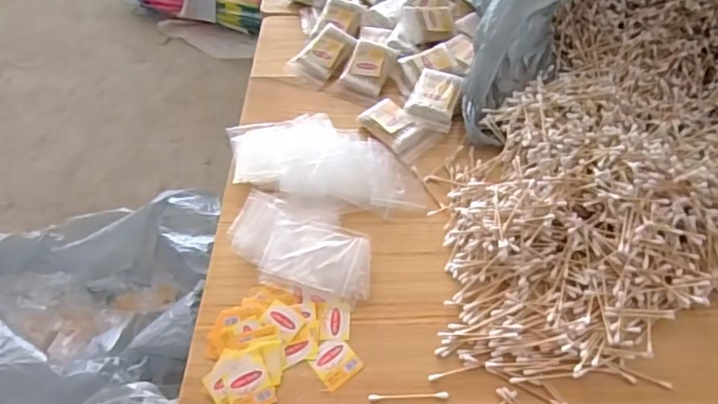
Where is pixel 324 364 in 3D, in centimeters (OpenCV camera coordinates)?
(-3.1, 14.6, 50.2)

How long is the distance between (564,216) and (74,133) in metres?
1.278

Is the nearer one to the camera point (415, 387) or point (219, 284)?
point (415, 387)

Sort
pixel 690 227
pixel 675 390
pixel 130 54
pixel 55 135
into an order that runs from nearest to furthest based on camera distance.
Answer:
pixel 675 390 < pixel 690 227 < pixel 55 135 < pixel 130 54

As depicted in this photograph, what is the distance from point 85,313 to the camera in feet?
3.382

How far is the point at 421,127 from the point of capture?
25.79 inches

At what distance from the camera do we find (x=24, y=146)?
140.3cm

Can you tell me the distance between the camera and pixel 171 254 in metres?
0.954

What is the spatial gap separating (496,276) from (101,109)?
126.4cm

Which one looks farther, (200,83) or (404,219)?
(200,83)

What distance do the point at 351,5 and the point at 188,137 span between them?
28.01 inches

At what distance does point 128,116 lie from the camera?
1.428m

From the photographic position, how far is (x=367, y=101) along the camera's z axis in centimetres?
69.9

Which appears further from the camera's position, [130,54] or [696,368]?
[130,54]

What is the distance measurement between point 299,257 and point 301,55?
30.9cm

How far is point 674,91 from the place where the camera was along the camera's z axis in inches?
26.13

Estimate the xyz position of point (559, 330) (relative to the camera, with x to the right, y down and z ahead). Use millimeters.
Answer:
(181, 116, 494)

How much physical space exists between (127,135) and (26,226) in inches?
11.93

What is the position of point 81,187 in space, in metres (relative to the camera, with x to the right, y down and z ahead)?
(-0.655, -0.034, 1.336)

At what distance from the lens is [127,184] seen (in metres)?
1.331

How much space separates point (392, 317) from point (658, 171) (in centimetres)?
30.2

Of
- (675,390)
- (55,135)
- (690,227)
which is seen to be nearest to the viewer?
(675,390)

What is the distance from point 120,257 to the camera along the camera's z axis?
41.57 inches
